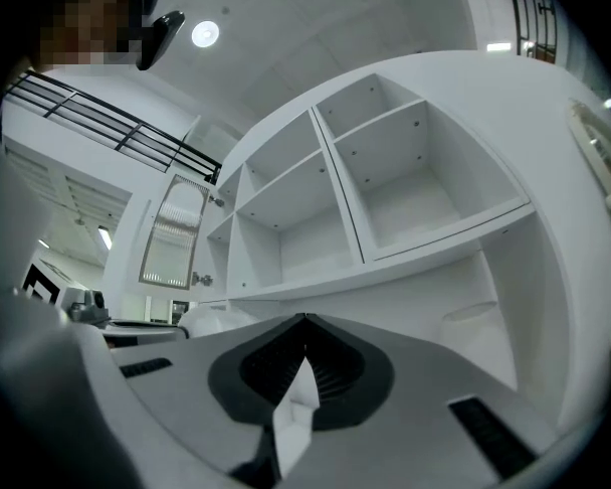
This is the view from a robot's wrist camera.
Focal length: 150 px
* **farther from camera (the spot at (x=328, y=242) vs the spot at (x=379, y=158)):** spot at (x=328, y=242)
* **farther from camera (the spot at (x=335, y=263) vs the spot at (x=196, y=174)):** spot at (x=196, y=174)
* **farther from camera (the spot at (x=403, y=291) vs the spot at (x=298, y=197)):** spot at (x=298, y=197)
* **the spot at (x=435, y=195) camera range (mm):** 377
* **the spot at (x=298, y=197) → the spot at (x=328, y=242) length (mm):** 197
* **real distance the spot at (x=196, y=174) to the spot at (x=435, y=195) (mm):** 3076
